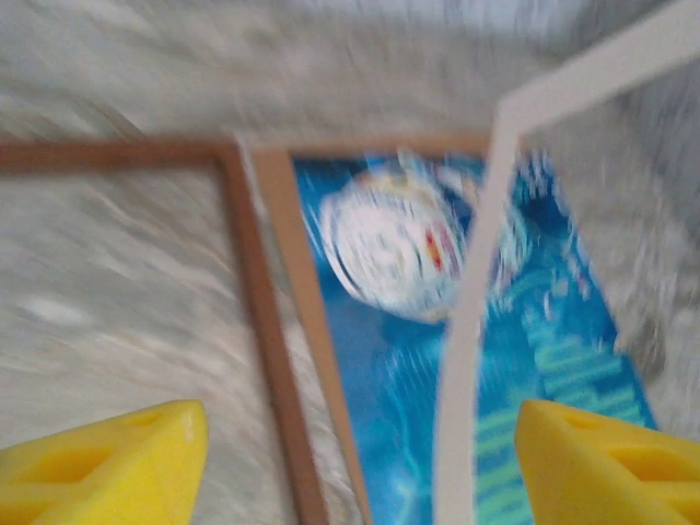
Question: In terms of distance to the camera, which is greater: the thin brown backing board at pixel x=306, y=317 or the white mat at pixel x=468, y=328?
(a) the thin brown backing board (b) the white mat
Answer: (b)

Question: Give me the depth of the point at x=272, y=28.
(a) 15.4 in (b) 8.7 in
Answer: (a)

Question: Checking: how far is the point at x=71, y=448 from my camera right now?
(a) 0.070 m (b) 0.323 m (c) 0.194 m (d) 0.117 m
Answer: (a)

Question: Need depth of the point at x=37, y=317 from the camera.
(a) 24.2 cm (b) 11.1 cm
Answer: (a)

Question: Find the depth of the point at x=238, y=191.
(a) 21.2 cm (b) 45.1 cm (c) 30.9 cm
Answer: (c)

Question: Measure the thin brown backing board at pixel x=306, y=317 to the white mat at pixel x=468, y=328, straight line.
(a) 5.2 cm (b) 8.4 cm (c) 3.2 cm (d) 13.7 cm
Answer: (d)

